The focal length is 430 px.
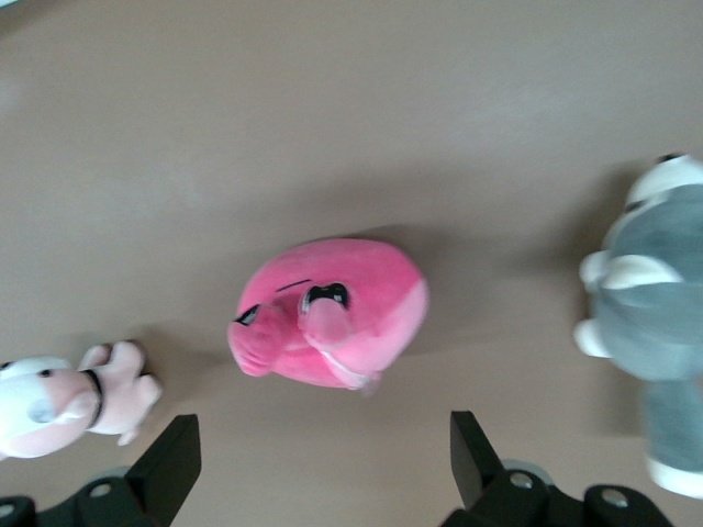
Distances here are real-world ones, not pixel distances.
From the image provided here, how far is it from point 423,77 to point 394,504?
0.523 m

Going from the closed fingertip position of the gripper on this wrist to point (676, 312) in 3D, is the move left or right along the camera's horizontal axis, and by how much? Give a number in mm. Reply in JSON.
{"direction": "right", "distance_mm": 229}

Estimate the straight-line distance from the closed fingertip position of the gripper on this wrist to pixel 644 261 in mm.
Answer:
241

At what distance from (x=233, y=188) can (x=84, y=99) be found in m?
0.218

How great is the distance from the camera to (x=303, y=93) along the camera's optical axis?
44.7 centimetres

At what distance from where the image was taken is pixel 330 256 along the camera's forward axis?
385 mm

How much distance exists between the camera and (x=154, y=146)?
1.655 ft

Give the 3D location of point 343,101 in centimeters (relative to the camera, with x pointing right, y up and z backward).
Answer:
(-1.1, 17.0, -43.9)

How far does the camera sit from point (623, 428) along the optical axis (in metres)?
0.462

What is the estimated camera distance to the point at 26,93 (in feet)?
1.729

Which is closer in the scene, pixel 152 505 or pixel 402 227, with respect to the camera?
pixel 152 505

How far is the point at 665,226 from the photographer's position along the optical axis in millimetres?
285

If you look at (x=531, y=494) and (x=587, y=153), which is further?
(x=587, y=153)

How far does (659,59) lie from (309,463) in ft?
1.950

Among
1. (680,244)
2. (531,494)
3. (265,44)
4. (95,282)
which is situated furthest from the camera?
(95,282)

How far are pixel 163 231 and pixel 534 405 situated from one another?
0.491m

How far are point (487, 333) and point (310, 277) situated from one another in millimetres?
224

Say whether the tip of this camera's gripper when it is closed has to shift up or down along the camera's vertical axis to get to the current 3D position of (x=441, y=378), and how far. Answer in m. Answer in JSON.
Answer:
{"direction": "down", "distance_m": 0.073}

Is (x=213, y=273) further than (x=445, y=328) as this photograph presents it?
Yes

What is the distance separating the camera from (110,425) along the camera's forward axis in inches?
21.52

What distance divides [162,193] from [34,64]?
0.722 feet

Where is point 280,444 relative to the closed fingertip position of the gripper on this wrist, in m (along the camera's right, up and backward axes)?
(-0.090, -0.185, -0.415)

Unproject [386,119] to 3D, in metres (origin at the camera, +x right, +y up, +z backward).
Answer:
(0.033, 0.150, -0.434)

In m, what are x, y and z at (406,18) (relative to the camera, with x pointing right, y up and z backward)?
(0.051, 0.237, -0.405)

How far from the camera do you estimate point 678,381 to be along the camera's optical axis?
0.352 metres

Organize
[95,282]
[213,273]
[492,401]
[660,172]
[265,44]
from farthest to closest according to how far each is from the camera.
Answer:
[95,282] → [213,273] → [492,401] → [265,44] → [660,172]

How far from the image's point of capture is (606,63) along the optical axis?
376 mm
